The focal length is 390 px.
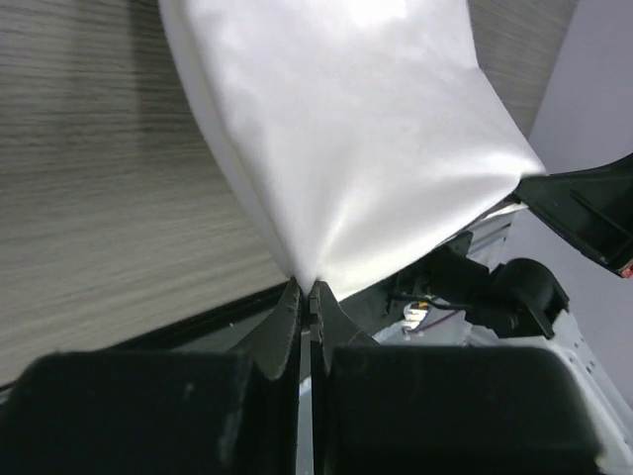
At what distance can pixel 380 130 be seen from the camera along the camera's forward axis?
0.216 metres

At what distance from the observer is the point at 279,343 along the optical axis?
8.4 centimetres

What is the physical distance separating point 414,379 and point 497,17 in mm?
474

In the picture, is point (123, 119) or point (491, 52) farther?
point (491, 52)

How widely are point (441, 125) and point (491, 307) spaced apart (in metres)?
0.261

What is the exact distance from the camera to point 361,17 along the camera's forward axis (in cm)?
23.4

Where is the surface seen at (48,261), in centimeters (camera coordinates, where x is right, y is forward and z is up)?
(-12.6, 18.0, -1.0)

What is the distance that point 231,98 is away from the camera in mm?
170

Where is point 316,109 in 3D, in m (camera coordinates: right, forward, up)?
(-0.001, 0.201, 0.068)

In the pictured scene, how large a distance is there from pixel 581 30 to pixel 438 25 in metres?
0.453

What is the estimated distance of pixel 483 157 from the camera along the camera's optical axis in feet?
0.777

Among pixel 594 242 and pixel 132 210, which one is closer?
pixel 132 210

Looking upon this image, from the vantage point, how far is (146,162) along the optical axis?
0.640 ft

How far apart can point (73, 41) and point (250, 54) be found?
0.073 meters

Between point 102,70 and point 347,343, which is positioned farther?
point 102,70

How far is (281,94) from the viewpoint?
0.627 ft

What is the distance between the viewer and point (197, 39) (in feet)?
0.546

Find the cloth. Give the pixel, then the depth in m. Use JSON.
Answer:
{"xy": [366, 148], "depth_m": 0.206}
